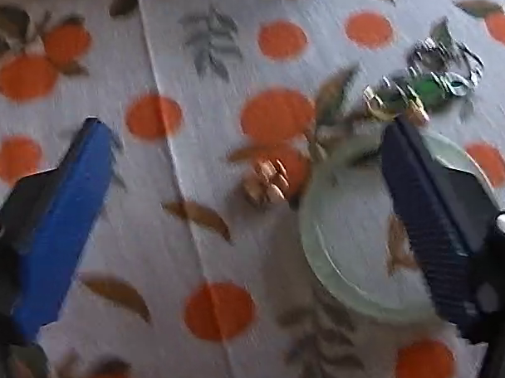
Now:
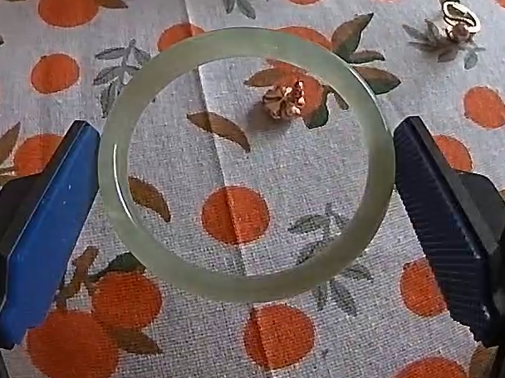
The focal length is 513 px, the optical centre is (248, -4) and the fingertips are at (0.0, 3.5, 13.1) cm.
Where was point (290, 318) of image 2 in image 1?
out of view
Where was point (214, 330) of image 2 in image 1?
out of view
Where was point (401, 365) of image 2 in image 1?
out of view
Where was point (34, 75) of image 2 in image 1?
out of view
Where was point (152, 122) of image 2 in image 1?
[124, 211]
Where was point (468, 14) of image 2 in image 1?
[461, 56]
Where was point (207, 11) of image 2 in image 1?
[176, 75]
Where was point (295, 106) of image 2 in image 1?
[277, 187]
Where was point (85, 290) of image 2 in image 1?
out of view
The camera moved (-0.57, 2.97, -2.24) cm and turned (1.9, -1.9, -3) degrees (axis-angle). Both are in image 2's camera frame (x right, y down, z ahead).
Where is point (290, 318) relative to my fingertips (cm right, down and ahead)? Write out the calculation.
In image 1: out of view, so can't triangulate
Depth ≈ 12.9 cm
Right of the camera ≈ 1.2 cm
Down from the camera ≈ 9.5 cm
From the fingertips = (right, down, depth) − fingertips = (1.2, 9.5, 12.9) − (0.0, 3.5, 13.1) = (1.2, 6.0, -0.2) cm
Between the fingers? no
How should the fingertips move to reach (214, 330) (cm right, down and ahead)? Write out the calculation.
In image 1: out of view, so can't triangulate
Depth ≈ 12.5 cm
Right of the camera ≈ -1.0 cm
Down from the camera ≈ 9.7 cm
From the fingertips = (right, down, depth) − fingertips = (-1.0, 9.7, 12.5) − (0.0, 3.5, 13.1) = (-1.0, 6.2, -0.6) cm
Between the fingers? no
